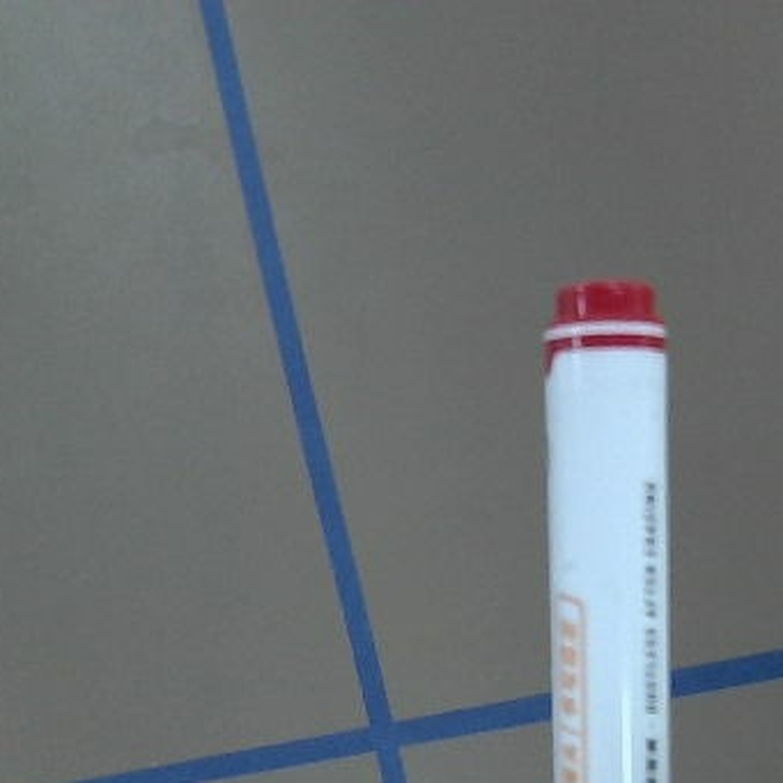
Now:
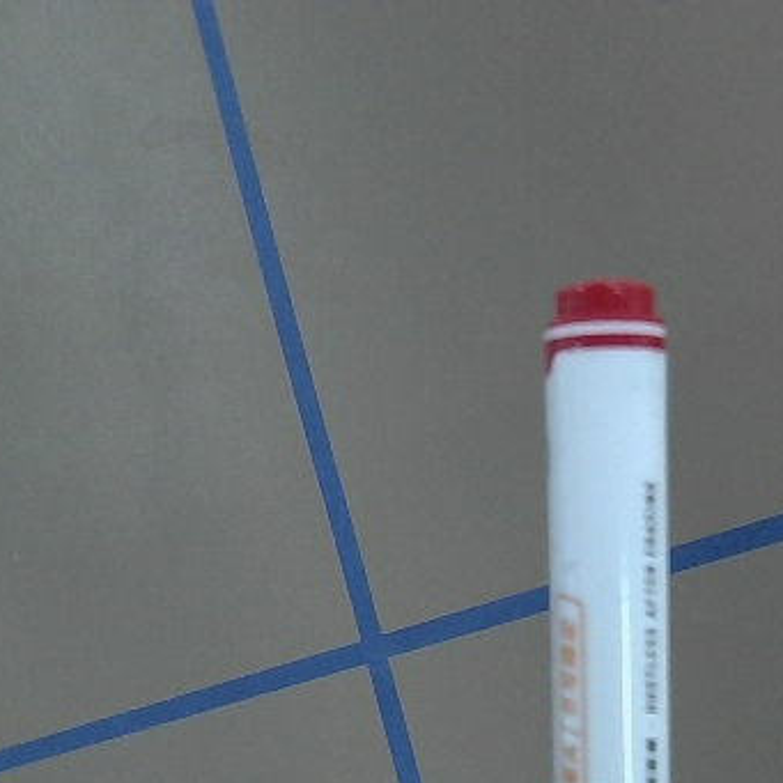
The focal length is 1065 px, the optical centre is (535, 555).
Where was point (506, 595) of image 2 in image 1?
[524, 695]
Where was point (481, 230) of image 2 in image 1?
[519, 282]
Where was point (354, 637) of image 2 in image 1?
[362, 721]
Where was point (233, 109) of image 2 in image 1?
[240, 115]
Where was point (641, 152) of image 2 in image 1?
[710, 208]
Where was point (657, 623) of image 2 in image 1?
moved
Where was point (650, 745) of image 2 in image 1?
moved
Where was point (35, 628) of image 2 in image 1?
[18, 676]
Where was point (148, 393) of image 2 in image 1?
[141, 433]
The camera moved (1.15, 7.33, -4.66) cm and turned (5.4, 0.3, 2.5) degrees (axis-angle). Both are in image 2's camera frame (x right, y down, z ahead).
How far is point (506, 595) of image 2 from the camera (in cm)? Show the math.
Same point in image 1: (524, 695)
Lens distortion: small
With the camera's turn undone = (524, 695) rotated by (-5.4, -0.3, -2.5) degrees = (527, 799)
Parallax in y = 799 - 595 = 204 px
Pixels from centre = 799 - 555 = 244 px
Depth = (focal length · move down - pixels from centre · move ahead) / parallax = (1065 · 7.33 - 244 · (-4.66)) / 204 = (7806.45 - (-1137.04)) / 204 = 8943.49 / 204 = 43.8 cm
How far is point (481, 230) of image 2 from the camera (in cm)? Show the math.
Same point in image 1: (519, 282)
Lens distortion: small
With the camera's turn undone = (519, 282) rotated by (-5.4, -0.3, -2.5) degrees = (504, 388)
Parallax in y = 388 - 230 = 158 px
Pixels from centre = 388 - 555 = -167 px
Depth = (focal length · move down - pixels from centre · move ahead) / parallax = (1065 · 7.33 - (-167) · (-4.66)) / 158 = (7806.45 - 778.22) / 158 = 7028.23 / 158 = 44.5 cm
